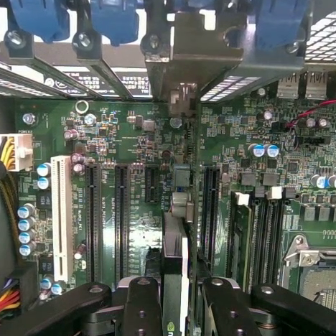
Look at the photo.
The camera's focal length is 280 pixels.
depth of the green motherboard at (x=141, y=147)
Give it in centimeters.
19.5 cm.
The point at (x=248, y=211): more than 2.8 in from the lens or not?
yes
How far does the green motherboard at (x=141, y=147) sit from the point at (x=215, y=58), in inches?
Roughly 4.6 in in a straight line.
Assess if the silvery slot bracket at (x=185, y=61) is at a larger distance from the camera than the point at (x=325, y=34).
no
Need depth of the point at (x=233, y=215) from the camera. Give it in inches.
About 7.8 in.
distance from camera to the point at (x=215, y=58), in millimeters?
Roughly 85 mm.
